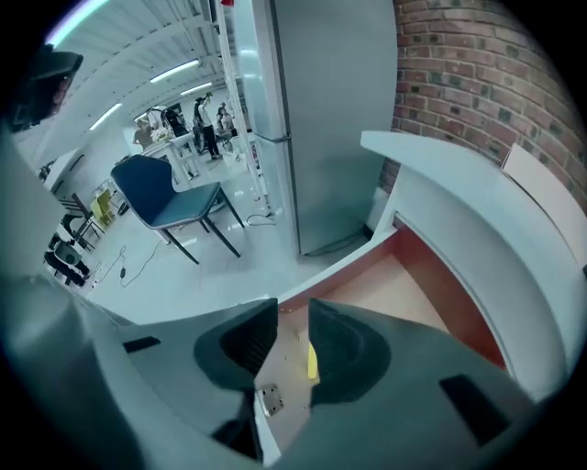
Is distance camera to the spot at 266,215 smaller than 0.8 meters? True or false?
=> false
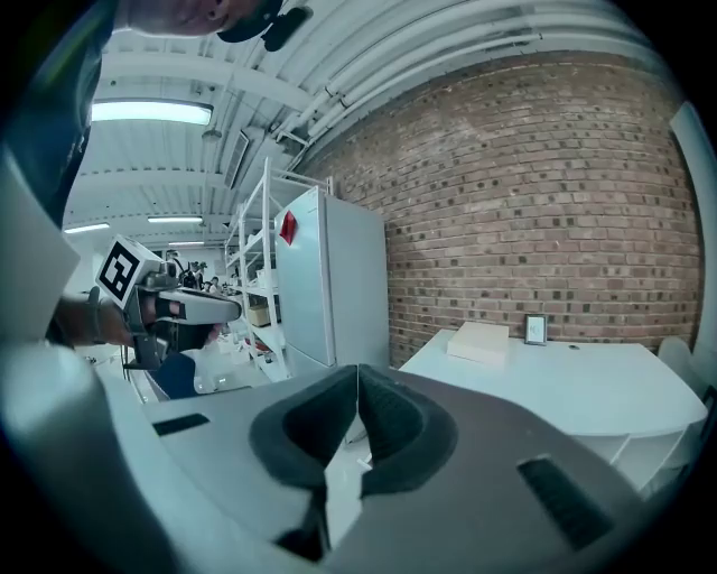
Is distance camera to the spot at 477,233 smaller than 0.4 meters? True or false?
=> false
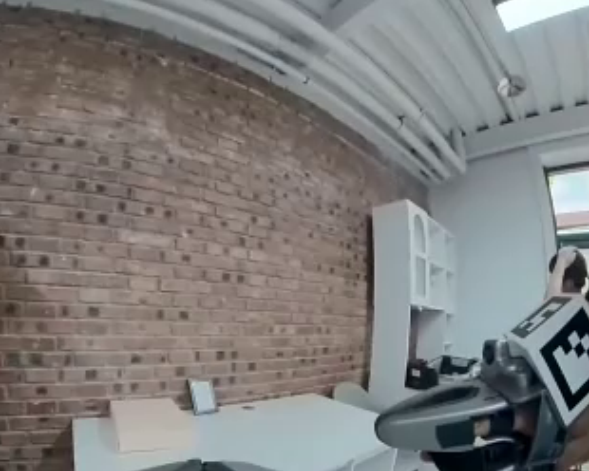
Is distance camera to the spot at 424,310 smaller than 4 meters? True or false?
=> true
